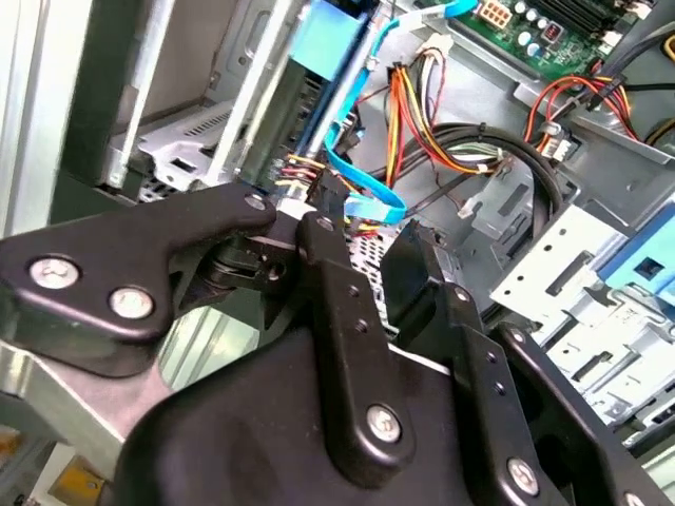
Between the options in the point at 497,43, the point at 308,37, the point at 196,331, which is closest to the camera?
the point at 308,37

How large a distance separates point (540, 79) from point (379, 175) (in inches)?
5.62

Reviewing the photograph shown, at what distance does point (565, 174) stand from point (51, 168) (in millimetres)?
436

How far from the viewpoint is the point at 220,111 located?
0.306 metres

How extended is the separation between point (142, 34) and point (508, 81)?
255 mm

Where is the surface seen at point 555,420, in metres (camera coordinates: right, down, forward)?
(0.051, 0.040, 0.097)

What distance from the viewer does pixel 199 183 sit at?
210mm

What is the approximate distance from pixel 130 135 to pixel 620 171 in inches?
9.78

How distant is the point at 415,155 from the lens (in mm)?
285

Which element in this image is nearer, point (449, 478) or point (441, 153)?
point (449, 478)

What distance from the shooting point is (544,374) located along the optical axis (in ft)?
0.344

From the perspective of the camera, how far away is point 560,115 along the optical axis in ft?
0.948

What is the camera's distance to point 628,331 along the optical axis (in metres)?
0.217

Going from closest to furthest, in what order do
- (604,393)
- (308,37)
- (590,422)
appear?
(590,422) < (308,37) < (604,393)

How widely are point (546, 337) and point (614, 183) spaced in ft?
0.295

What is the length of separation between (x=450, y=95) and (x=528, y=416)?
0.273 meters

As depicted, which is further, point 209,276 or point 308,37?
point 308,37

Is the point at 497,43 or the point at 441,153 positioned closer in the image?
the point at 441,153

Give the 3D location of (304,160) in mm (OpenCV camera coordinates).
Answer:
(-15, -43, 201)

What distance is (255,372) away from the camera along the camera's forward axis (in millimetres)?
68

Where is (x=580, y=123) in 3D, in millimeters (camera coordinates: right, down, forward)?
(160, -83, 270)

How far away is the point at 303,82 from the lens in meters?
0.186

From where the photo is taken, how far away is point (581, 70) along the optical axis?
0.950 ft
